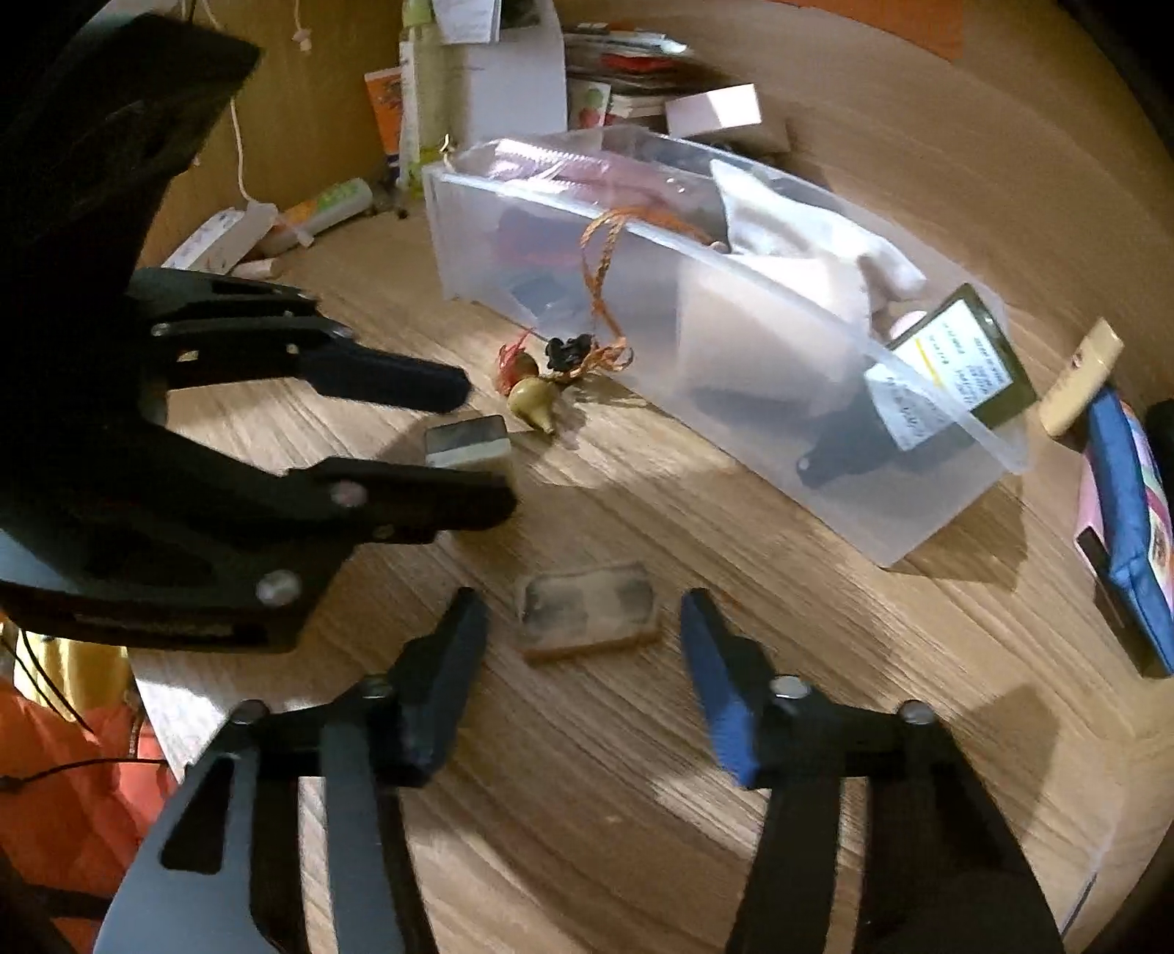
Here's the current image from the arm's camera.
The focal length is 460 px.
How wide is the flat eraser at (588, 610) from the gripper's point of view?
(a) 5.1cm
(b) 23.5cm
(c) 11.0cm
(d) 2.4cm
(d)

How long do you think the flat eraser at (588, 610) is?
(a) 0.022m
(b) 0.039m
(b)

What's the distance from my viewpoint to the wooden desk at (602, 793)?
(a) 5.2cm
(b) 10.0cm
(b)

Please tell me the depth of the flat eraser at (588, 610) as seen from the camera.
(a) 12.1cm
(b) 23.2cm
(a)

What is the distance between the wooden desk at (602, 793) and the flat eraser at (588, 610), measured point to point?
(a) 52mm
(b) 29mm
(a)

